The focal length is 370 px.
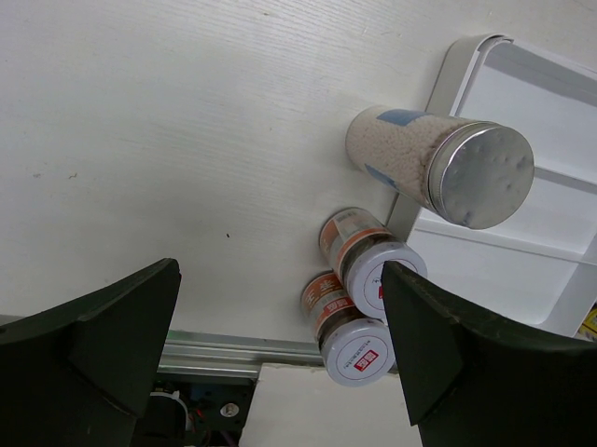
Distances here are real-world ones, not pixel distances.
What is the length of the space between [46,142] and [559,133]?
1.510 feet

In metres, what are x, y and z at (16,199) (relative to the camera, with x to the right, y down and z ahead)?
(-0.220, -0.022, 0.290)

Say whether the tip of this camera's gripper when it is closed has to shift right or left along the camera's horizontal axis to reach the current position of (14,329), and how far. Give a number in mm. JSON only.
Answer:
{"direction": "left", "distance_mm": 55}

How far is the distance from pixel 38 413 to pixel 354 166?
299 mm

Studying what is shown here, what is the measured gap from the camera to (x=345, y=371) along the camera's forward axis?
0.297 metres

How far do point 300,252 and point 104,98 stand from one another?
0.211m

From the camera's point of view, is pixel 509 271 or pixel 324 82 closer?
pixel 324 82

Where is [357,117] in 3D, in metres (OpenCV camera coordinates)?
(0.057, -0.094, 0.314)

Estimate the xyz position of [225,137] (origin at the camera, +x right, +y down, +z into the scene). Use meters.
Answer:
(-0.055, -0.074, 0.304)

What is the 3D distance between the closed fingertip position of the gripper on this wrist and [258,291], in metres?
0.222

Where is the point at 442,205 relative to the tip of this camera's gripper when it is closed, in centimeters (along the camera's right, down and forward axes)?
(8.6, -2.8, 4.6)

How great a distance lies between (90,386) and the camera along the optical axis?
8.7 cm

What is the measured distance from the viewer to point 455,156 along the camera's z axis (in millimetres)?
186

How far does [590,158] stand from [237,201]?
1.199 ft

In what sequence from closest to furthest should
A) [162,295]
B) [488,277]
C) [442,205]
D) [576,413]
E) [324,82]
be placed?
[576,413], [162,295], [442,205], [324,82], [488,277]

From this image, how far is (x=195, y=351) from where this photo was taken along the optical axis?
1.257 feet

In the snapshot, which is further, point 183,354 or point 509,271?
point 509,271

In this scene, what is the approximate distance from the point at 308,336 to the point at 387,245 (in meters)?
0.172

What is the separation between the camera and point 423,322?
102 mm

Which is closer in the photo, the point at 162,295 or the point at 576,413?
the point at 576,413

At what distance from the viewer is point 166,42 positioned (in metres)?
0.270

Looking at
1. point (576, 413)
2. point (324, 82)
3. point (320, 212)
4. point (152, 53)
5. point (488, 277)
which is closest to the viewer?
point (576, 413)

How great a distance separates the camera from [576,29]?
1.075 feet

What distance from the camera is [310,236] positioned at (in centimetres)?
35.2

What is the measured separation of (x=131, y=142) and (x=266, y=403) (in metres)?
0.313

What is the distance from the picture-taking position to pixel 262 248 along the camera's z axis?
0.347 m

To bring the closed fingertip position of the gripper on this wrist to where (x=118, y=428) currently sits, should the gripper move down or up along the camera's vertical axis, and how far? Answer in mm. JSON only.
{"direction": "down", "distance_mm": 40}
